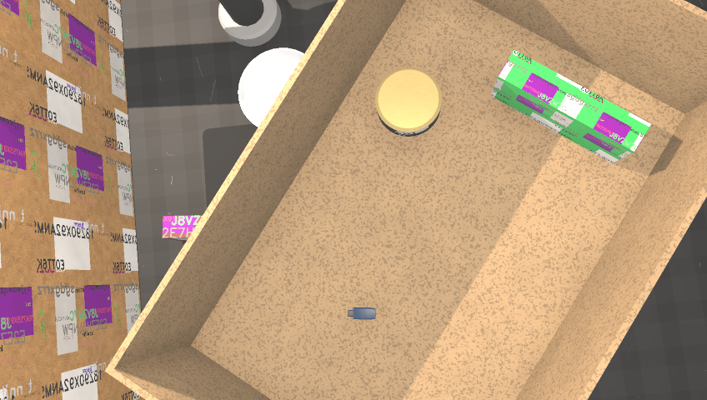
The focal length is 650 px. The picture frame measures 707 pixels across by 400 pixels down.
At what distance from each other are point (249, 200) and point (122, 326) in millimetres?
569

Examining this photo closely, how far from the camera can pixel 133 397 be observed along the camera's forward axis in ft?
3.843

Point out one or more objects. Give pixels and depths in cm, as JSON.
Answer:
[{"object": "box", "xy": [569, 108], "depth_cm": 74.5}, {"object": "plug", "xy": [362, 313], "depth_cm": 82.6}, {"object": "can", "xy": [408, 102], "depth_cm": 82.1}]

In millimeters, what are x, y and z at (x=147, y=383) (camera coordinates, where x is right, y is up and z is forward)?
(-206, -184, 646)

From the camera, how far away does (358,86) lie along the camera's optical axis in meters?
0.866

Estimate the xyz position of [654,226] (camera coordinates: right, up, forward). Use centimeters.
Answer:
(31.2, -2.7, 66.9)

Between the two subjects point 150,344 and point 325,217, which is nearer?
point 150,344

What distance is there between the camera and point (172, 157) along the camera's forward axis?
883 millimetres

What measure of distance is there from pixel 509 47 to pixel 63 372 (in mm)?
790

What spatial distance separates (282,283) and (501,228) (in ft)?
0.959

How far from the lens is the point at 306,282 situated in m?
0.842

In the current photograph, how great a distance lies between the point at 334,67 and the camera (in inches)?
29.35

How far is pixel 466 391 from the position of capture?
31.76 inches

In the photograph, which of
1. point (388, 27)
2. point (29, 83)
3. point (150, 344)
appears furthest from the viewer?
point (29, 83)

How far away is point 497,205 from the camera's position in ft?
2.722

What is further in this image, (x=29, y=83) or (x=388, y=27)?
(x=29, y=83)

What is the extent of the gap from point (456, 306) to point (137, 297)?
687 millimetres

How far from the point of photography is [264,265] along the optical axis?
85.0 cm
